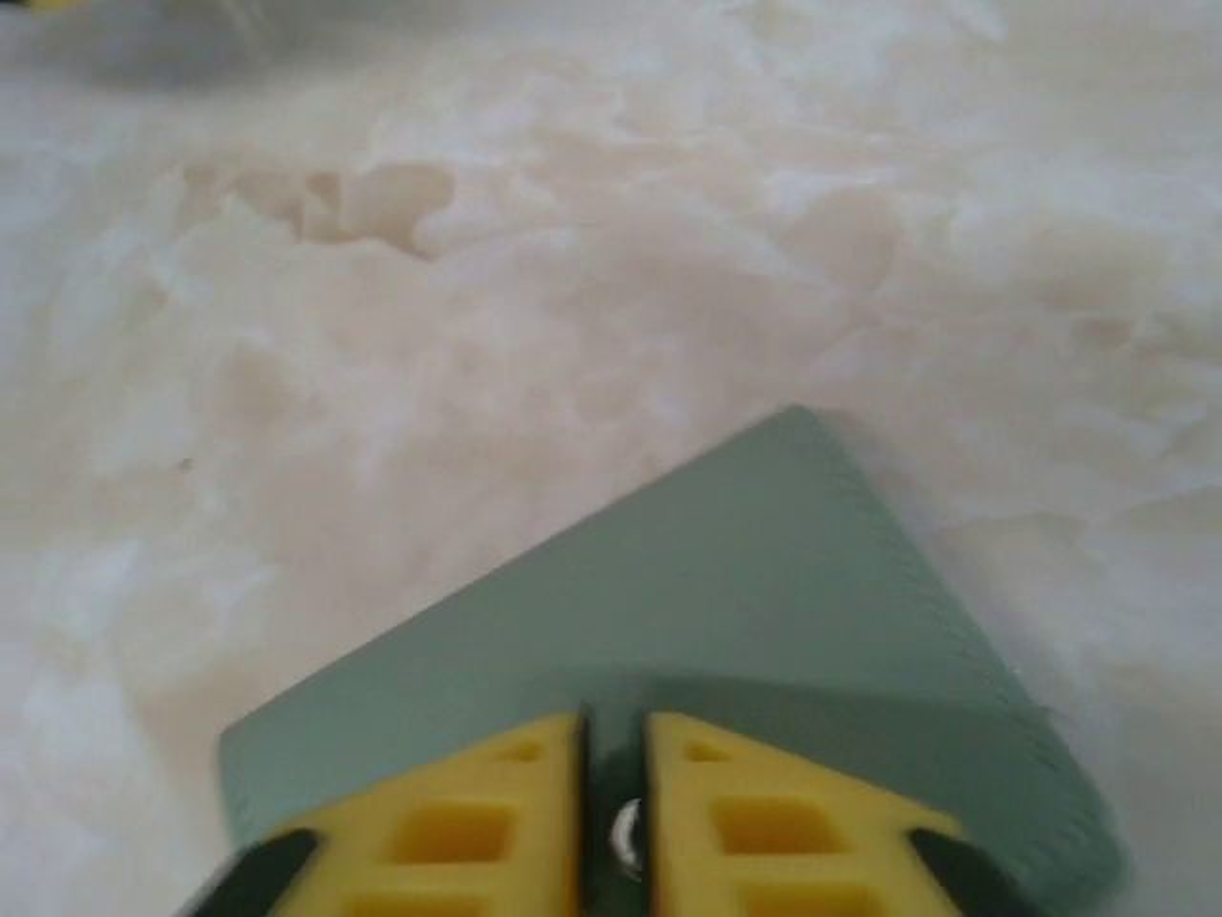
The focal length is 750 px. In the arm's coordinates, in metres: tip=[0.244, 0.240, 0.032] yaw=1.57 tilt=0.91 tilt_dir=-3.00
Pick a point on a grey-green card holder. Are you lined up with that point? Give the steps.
Grey-green card holder: at (764, 612)
Going straight down, the gripper lands at: (620, 752)
Gap right in the picture ≈ 0.019 m
Gap up in the picture ≈ 0.017 m
Picture right, in the arm's axes = (cos(yaw), sin(yaw)) = (cos(1.57), sin(1.57)) = (0.001, 1.000)
Picture up, in the arm's axes = (-sin(yaw), cos(yaw)) = (-1.000, 0.001)
Move = gap right · picture right + gap up · picture up = 0.019 · (0.001, 1.000) + 0.017 · (-1.000, 0.001) = (-0.017, 0.019) m
New position = tip + move = (0.244, 0.240) + (-0.017, 0.019) = (0.227, 0.259) m
Distance to move = √((-0.017)² + 0.019²) = 0.025 m
Lined up (within 0.02 m)? 0.025 ≥ 0.02, so no
